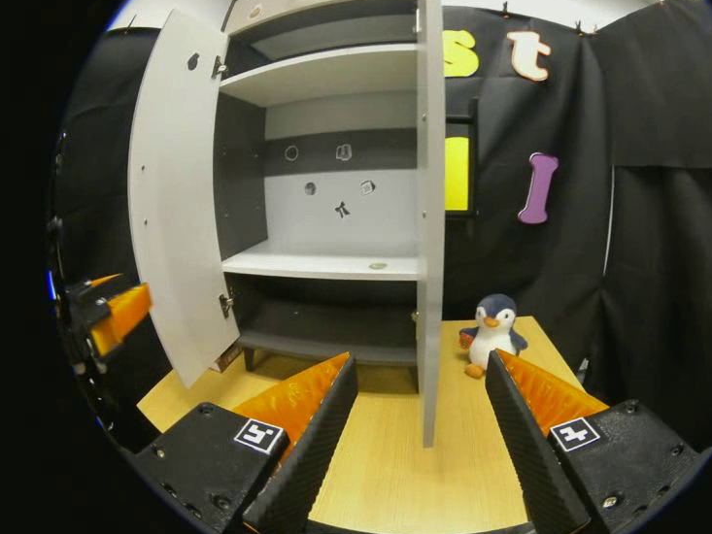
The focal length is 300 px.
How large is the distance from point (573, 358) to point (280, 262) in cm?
124.3

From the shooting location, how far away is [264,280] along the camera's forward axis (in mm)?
815

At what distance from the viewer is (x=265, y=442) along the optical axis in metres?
0.070

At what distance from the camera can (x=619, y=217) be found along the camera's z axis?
2.365 feet

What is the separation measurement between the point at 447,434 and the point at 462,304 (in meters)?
0.637

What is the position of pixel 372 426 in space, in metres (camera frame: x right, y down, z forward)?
(0.015, 0.371, 0.515)

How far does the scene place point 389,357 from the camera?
550 mm

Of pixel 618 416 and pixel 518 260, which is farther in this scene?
pixel 518 260

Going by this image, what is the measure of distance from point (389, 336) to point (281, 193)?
0.486 meters

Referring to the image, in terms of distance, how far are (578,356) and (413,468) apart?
1044 mm

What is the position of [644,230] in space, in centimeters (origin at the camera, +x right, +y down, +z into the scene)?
(95.0, -13.3, 60.2)

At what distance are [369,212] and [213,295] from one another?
43.7cm

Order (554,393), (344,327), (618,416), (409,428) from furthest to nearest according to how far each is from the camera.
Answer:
(344,327) → (409,428) → (554,393) → (618,416)

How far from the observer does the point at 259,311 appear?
786 millimetres

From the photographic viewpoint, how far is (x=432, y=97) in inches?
8.59

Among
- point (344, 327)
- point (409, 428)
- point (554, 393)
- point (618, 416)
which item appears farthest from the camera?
point (344, 327)

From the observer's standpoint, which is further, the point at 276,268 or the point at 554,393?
the point at 276,268

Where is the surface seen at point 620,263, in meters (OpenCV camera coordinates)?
(0.947, -0.003, 0.738)

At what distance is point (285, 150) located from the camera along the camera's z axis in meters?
0.693

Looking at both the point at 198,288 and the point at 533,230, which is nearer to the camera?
the point at 198,288

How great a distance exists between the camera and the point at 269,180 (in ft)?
2.401

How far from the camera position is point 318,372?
136mm

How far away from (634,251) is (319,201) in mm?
1058
